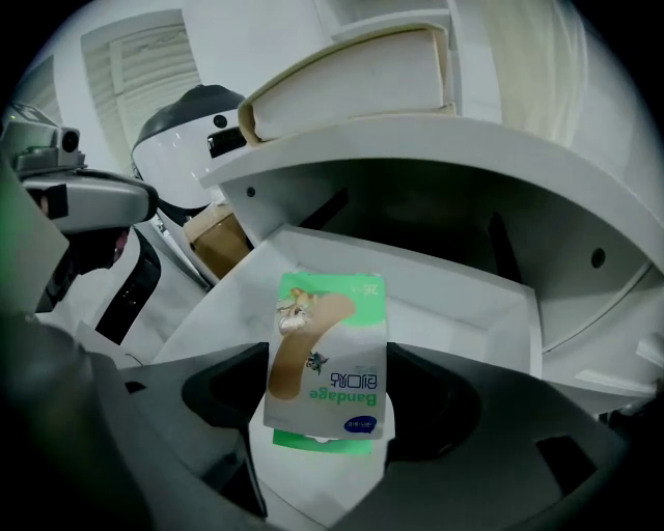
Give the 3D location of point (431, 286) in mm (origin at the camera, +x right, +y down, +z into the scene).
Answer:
(111, 22, 155)

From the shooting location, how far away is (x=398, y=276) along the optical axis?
0.17m

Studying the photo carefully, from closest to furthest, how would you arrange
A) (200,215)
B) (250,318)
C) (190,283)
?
(250,318)
(200,215)
(190,283)

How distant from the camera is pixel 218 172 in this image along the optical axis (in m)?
0.11

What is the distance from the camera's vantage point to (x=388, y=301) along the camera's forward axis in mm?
204

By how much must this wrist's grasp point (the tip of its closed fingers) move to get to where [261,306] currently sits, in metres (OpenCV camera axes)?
(-0.103, 0.011, 0.133)

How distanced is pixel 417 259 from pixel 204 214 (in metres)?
0.43

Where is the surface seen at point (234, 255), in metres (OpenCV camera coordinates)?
(-0.210, -0.025, 0.317)

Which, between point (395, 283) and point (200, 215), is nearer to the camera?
point (395, 283)

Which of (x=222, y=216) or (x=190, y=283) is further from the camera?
(x=190, y=283)

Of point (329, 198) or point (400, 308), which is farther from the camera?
point (329, 198)

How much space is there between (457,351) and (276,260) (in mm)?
279

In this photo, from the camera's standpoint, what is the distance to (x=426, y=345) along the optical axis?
0.15m

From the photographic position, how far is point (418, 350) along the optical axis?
6.4 cm

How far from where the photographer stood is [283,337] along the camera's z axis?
8.1cm

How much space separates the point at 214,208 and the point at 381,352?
0.42m

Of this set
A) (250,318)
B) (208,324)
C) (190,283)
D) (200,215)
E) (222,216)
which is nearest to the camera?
(208,324)

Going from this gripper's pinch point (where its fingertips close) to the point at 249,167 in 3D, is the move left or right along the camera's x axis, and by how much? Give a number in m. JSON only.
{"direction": "left", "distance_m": 0.046}

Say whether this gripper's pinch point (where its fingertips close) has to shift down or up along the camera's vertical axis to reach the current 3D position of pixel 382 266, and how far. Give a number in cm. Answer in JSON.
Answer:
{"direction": "up", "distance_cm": 5.4}

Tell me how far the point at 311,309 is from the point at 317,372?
0.03 m

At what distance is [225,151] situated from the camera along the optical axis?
1.353 feet

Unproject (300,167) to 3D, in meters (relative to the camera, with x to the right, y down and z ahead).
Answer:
(-0.055, -0.185, 0.260)

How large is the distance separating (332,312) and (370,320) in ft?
0.07

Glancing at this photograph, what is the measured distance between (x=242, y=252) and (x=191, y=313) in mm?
195

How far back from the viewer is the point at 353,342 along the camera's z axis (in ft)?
0.25

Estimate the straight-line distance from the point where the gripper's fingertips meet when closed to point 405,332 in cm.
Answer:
12.0

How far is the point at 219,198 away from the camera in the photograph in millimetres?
299
